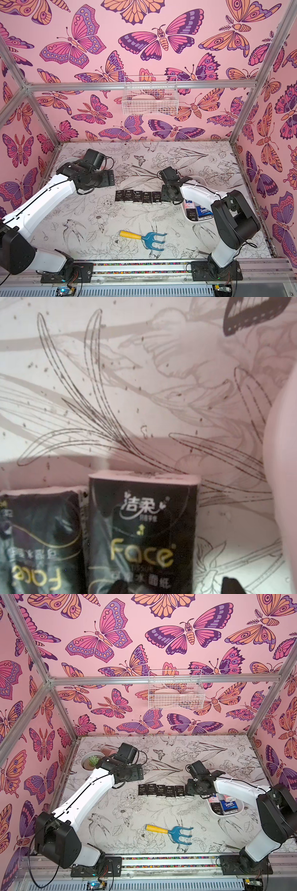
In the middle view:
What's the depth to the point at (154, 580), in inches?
~3.9 in.
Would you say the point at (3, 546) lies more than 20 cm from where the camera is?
No.
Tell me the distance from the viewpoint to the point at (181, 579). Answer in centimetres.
~9.7 cm.
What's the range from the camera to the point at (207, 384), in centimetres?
~11.4 cm.
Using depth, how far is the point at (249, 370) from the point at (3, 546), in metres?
~0.133 m.
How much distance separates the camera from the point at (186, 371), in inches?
~4.5 in.
